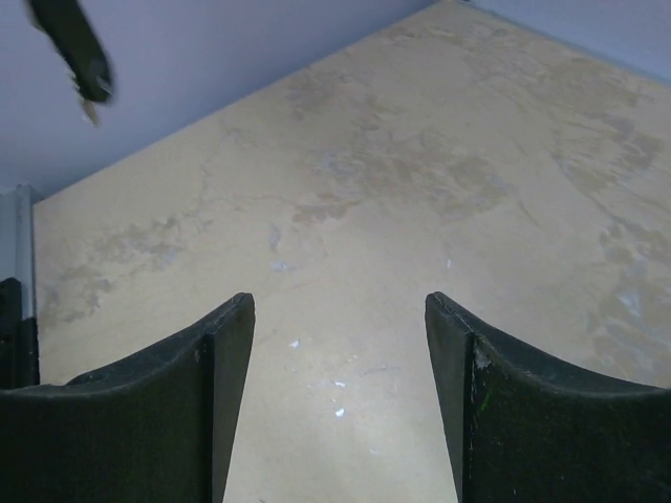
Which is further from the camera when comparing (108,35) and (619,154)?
(108,35)

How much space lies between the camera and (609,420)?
1.89 inches

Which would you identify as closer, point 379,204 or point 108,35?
point 379,204

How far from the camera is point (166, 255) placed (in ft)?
1.474

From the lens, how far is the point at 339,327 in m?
0.352

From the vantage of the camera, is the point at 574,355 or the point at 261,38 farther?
the point at 261,38

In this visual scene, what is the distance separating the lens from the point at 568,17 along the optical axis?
1.753 feet

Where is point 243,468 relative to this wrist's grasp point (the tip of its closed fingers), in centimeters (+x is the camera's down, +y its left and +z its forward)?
(14.0, 7.1, 15.0)

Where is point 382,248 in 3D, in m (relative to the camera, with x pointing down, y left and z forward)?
(-0.008, -0.037, 0.391)

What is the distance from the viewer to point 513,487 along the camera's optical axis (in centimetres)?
7.8

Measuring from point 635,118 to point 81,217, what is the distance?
655 millimetres

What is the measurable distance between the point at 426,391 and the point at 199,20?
0.553 meters

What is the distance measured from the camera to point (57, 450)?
5.2cm

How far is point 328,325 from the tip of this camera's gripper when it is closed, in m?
0.210

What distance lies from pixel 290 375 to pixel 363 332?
0.225 feet

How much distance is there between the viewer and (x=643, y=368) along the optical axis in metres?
0.281

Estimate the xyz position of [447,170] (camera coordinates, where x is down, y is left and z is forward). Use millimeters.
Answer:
(-91, -110, 434)

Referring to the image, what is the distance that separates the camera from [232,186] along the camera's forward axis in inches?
19.50

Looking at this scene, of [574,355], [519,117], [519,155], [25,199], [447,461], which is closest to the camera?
[447,461]

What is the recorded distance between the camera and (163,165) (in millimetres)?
554

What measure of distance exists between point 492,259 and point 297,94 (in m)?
0.379

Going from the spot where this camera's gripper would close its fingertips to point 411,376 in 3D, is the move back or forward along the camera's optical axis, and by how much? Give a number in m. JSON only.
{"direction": "forward", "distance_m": 0.163}

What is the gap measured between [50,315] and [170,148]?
267 millimetres

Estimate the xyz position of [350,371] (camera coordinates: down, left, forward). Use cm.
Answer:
(9.1, -0.6, 32.6)

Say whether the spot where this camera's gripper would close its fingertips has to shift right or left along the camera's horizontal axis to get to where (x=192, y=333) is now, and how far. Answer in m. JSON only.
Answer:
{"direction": "left", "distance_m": 0.036}

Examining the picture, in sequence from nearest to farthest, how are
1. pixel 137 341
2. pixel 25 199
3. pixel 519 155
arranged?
pixel 137 341 < pixel 519 155 < pixel 25 199

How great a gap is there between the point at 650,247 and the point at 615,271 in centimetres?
3.8
